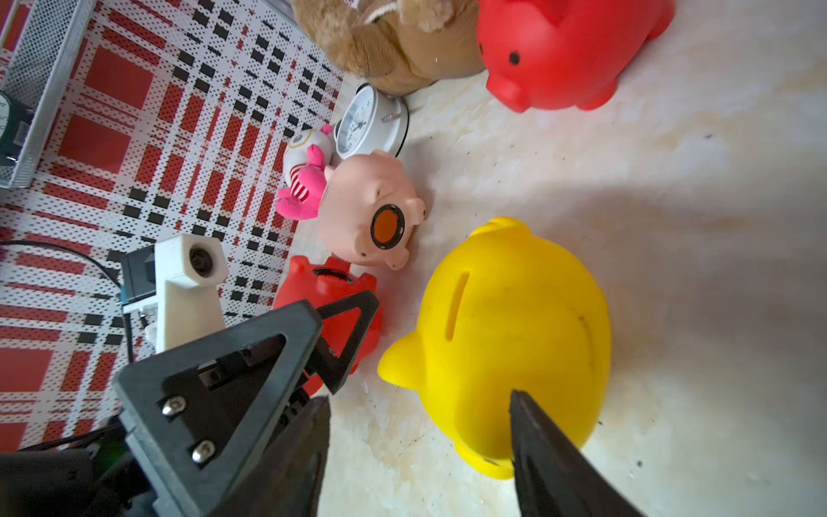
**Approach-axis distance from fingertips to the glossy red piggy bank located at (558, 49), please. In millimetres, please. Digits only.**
139

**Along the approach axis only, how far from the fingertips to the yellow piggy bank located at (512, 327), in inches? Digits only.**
1

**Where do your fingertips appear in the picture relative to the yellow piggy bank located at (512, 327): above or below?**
Below.

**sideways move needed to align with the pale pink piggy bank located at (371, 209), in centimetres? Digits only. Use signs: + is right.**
-5

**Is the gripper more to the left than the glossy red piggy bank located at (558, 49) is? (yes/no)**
Yes.

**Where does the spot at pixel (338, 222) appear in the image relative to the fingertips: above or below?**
Above.

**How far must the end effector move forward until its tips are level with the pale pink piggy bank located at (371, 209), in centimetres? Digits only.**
22

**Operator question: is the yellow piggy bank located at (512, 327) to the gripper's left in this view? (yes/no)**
No.

